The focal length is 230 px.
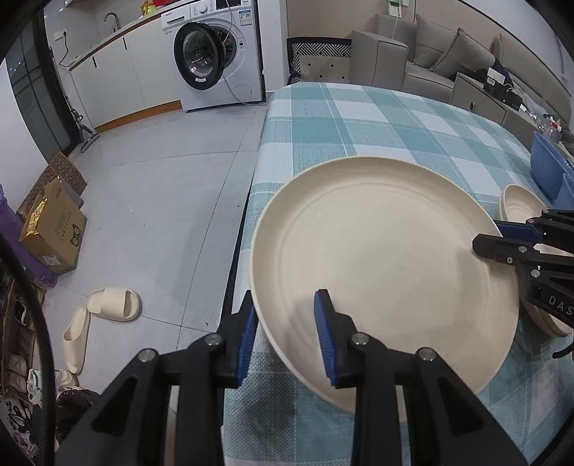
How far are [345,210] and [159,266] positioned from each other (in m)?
0.704

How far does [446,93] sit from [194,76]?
1530 mm

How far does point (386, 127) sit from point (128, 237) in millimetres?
929

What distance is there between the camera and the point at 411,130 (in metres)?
0.278

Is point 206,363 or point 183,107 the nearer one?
point 206,363

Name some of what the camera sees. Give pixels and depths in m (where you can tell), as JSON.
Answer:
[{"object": "large cream plate", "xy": [381, 251], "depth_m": 0.149}, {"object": "cardboard box", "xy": [54, 233]}, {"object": "checked tablecloth", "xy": [363, 119], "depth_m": 0.290}, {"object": "sofa", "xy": [435, 57]}, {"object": "washing machine", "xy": [216, 53], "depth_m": 0.869}]

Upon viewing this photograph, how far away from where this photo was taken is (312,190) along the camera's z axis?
171 millimetres

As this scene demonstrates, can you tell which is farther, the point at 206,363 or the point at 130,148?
the point at 130,148

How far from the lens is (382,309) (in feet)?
0.412

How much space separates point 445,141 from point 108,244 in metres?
1.115

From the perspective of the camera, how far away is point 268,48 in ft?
3.442

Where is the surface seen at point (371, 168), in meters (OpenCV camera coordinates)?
(0.074, -0.057, 0.182)

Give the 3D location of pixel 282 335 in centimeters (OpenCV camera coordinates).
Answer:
(-0.2, 5.2, 10.7)

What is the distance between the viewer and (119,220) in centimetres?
80.2

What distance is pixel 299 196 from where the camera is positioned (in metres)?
0.165

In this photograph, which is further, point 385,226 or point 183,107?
point 183,107

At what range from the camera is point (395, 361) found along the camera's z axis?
0.065 m

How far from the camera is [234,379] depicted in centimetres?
6.2
